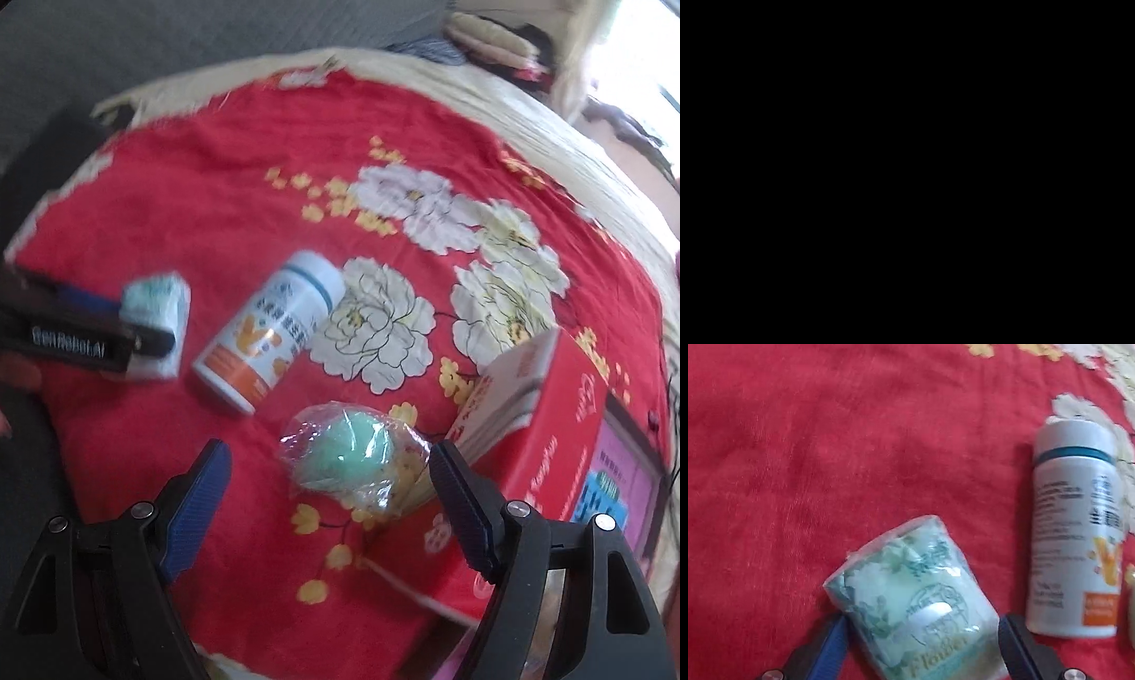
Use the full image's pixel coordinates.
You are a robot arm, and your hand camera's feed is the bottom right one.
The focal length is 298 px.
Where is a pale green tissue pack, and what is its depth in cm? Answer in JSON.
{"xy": [917, 614], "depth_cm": 10.7}
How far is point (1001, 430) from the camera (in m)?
0.160
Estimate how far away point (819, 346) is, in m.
0.141
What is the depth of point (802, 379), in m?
0.131
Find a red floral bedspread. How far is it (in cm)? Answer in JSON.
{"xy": [758, 419], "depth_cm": 12.0}
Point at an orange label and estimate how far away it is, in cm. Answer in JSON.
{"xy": [1100, 610], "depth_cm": 11.6}
